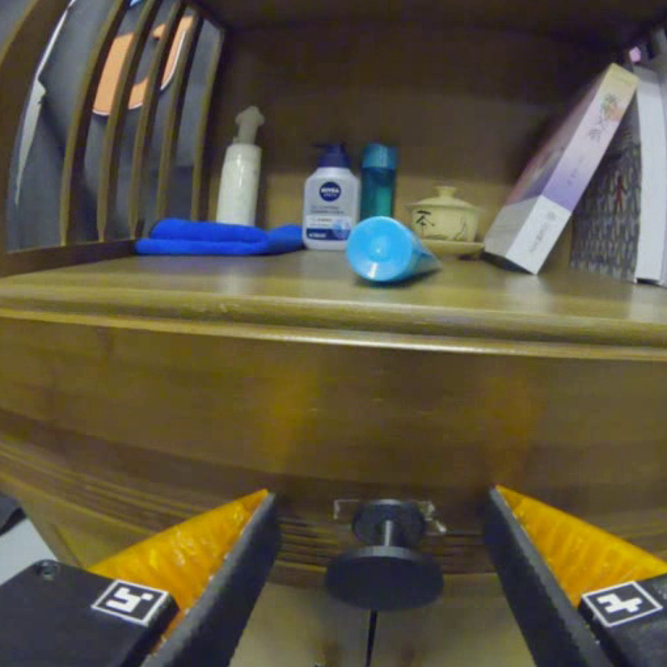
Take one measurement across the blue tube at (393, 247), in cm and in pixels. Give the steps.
Real size ≈ 3.3 cm
Edges: (348, 262), (418, 239)
Size in pixels = √((418 − 348)² + (262 − 239)²) = 74 px
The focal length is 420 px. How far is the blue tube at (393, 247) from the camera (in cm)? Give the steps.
Depth = focal length × real size / size in pixels = 420 × 3.3 / 74 = 18.7 cm
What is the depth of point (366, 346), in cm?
12.1
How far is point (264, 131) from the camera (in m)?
0.444
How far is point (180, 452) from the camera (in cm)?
13.4
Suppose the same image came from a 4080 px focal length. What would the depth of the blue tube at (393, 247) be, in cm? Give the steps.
Depth = focal length × real size / size in pixels = 4080 × 3.3 / 74 = 181.9 cm
